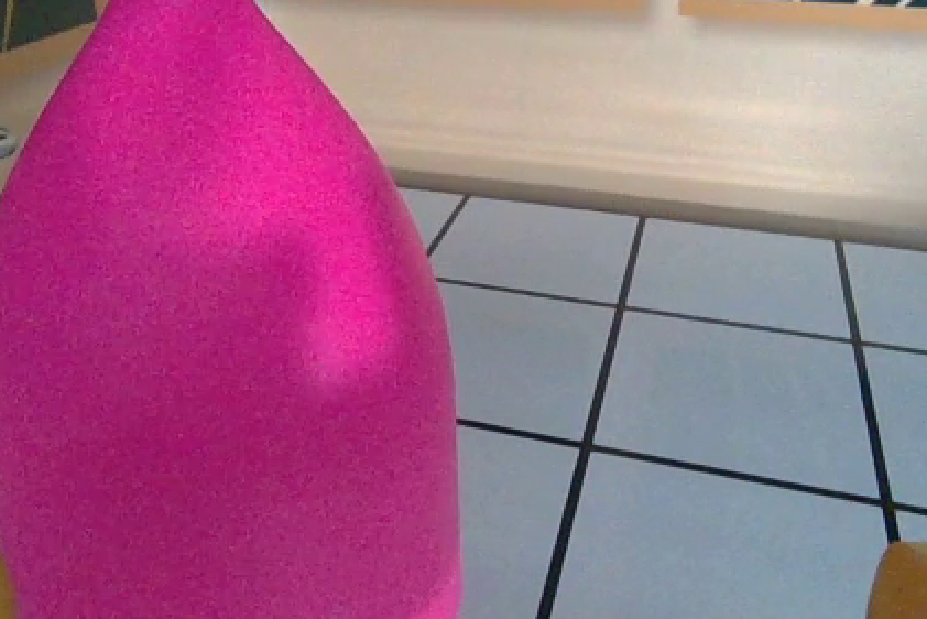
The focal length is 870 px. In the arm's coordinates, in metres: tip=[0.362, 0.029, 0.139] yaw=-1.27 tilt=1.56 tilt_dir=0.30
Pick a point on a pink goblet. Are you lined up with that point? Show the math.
Pink goblet: pixel (210, 397)
Where the gripper would land if lowered vertically: below the picture
Offset right in the picture ≈ -0.029 m
Offset up in the picture ≈ 0.024 m
Picture right, in the arm's axes = (cos(yaw), sin(yaw)) = (cos(-1.27), sin(-1.27)) = (0.296, -0.955)
Picture up, in the arm's axes = (-sin(yaw), cos(yaw)) = (0.955, 0.296)
Move = offset right × picture right + offset up × picture up = -0.029 × (0.296, -0.955) + 0.024 × (0.955, 0.296) = (0.014, 0.035) m
New position = tip + move = (0.362, 0.029) + (0.014, 0.035) = (0.376, 0.064) m
Length of the move = √(0.014² + 0.035²) = 0.038 m
Lined up (within 0.02 m)? 0.038 ≥ 0.02, so no
